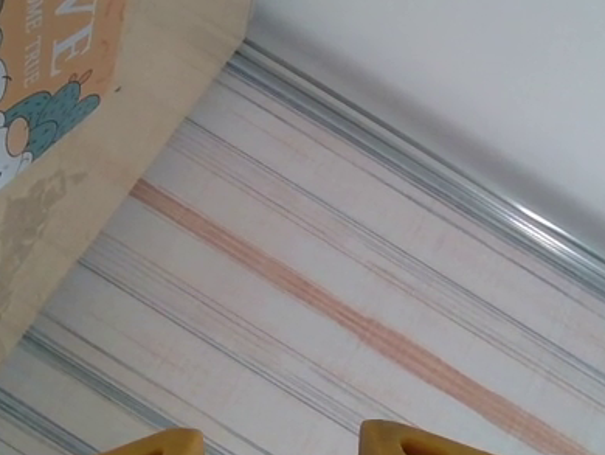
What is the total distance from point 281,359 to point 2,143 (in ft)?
1.868

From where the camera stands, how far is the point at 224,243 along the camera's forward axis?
2.542ft

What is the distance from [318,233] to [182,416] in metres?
0.288

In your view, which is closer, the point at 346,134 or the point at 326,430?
the point at 326,430

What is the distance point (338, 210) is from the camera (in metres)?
0.823

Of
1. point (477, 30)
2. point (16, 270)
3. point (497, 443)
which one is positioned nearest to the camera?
point (16, 270)

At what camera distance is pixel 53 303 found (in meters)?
0.704

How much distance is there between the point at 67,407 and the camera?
0.675 metres

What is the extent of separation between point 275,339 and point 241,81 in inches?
14.17

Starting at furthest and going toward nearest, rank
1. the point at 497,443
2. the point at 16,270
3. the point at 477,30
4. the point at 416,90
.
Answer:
1. the point at 416,90
2. the point at 497,443
3. the point at 477,30
4. the point at 16,270

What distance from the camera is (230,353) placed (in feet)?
2.414

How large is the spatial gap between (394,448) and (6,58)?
0.587ft

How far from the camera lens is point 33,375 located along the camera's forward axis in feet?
2.220

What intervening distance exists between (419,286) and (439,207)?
11.9cm

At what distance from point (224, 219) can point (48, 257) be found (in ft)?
0.861

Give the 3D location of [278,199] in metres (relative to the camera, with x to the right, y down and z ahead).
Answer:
(-0.033, -0.037, 0.808)

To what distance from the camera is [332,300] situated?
0.785m

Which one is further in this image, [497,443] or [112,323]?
[497,443]

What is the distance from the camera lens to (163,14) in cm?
49.3

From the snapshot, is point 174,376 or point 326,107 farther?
point 326,107

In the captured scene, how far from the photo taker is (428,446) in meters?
0.082

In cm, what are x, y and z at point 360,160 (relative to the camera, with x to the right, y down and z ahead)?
(8.0, -9.3, 85.1)

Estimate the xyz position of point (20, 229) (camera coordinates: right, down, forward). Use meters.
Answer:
(-0.224, 0.001, 0.469)
